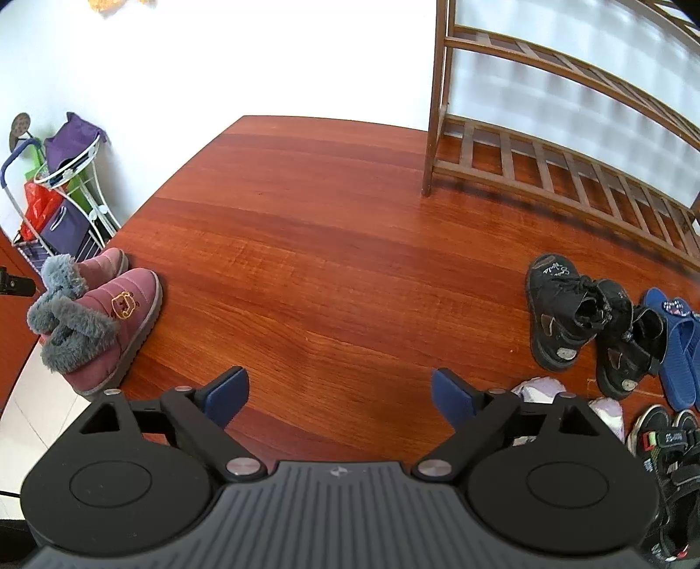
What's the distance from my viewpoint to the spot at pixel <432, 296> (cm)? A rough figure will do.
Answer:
37 cm
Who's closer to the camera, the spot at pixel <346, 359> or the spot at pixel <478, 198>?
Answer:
The spot at pixel <346, 359>
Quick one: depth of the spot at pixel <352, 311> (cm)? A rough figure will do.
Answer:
37 cm
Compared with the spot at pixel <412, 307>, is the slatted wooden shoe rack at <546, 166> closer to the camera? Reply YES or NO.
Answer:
NO
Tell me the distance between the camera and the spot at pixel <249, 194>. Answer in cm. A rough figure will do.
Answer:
51 cm
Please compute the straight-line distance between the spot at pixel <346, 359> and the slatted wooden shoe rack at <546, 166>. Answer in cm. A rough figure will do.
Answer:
47 cm
